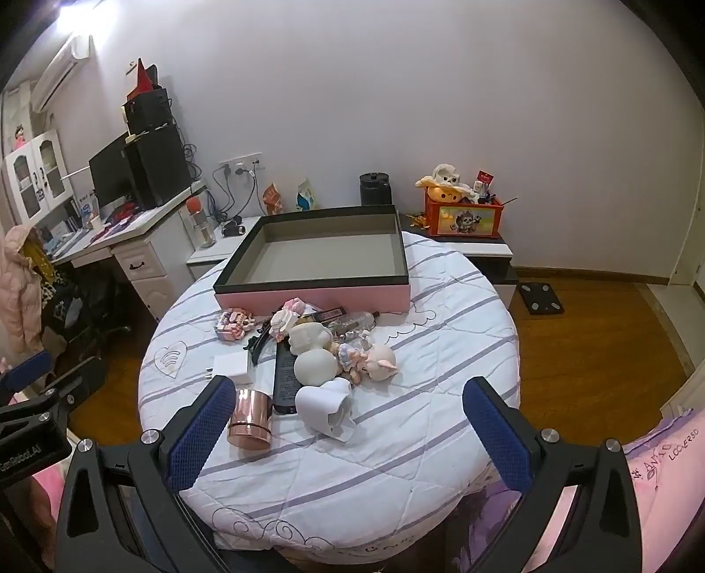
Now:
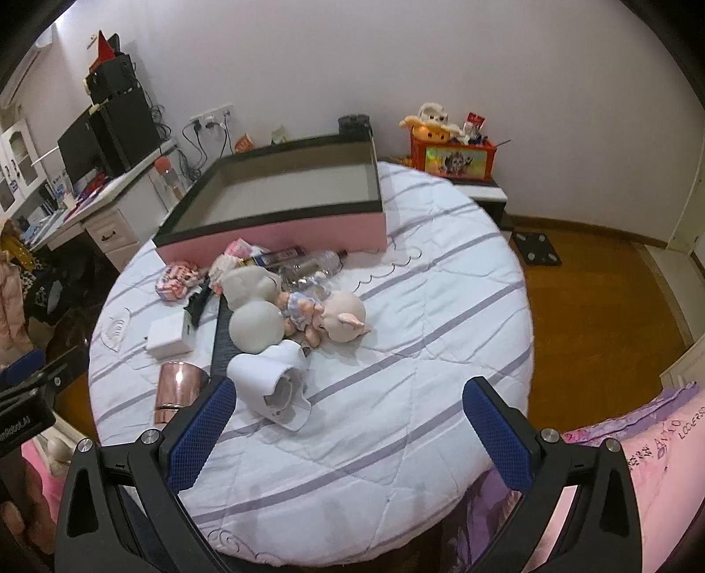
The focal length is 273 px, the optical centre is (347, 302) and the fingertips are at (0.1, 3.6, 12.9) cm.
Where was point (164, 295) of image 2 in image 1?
[223, 335]
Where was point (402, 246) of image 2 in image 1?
[421, 309]
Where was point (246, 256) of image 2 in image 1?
[302, 312]
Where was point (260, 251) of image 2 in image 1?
[312, 309]
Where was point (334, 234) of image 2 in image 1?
[370, 299]
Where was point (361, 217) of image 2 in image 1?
[392, 287]
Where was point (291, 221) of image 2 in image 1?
[337, 287]
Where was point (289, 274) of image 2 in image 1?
[339, 329]
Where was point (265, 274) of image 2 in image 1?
[323, 329]
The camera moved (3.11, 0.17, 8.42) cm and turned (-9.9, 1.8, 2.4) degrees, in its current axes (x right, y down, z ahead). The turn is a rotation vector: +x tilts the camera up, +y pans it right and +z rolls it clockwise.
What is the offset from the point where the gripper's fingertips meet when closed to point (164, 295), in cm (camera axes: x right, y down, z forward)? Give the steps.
In image 1: (223, 335)
Lens distortion: too large to triangulate
Depth ≈ 27.1 cm
Right of the camera ≈ -21.8 cm
Down from the camera ≈ -0.9 cm
From the fingertips = (right, down, depth) - fingertips = (-21.8, -0.9, 27.1) - (0.1, 3.6, 12.9) = (-21.9, -4.5, 14.2) cm
Between the fingers? no
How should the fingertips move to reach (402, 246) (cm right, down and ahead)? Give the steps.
In image 1: (421, 309)
Lens distortion: too large to triangulate
Depth ≈ 28.5 cm
Right of the camera ≈ 5.9 cm
Down from the camera ≈ -6.0 cm
From the fingertips = (right, down, depth) - fingertips = (5.9, -6.0, 28.5) - (0.1, 3.6, 12.9) = (5.8, -9.6, 15.6) cm
Between the fingers? no
